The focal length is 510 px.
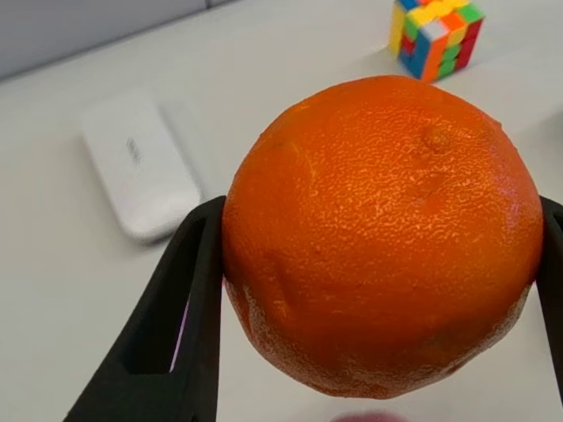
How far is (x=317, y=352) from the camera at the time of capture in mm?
96

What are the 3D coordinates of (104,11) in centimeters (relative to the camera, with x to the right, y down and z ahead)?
(-15.4, -17.5, 47.9)

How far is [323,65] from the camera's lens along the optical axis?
47.6 cm

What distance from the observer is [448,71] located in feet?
1.49

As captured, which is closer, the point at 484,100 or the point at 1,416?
the point at 1,416

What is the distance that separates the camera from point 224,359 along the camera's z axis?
359mm

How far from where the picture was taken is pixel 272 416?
1.111ft

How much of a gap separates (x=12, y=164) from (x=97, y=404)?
16.89 inches

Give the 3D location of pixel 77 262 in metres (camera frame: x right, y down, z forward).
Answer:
(-0.152, 0.040, 0.405)

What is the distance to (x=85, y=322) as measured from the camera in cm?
38.2

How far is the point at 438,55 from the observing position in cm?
42.6

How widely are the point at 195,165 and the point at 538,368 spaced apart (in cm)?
30.8

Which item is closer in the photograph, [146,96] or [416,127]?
[416,127]

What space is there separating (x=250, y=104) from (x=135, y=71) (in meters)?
0.11

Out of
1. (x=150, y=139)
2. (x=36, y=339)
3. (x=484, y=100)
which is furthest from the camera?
(x=484, y=100)

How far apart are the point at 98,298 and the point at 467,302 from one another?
34.8 centimetres

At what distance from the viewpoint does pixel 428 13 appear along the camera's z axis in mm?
421

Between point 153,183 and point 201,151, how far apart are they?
0.06 meters

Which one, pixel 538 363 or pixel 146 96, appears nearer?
pixel 538 363

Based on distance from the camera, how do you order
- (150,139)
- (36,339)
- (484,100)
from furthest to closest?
1. (484,100)
2. (150,139)
3. (36,339)

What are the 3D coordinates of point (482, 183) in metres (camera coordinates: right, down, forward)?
(0.038, -0.005, 0.092)

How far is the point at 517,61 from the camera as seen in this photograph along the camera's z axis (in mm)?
462

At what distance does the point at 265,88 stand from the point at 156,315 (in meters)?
0.40
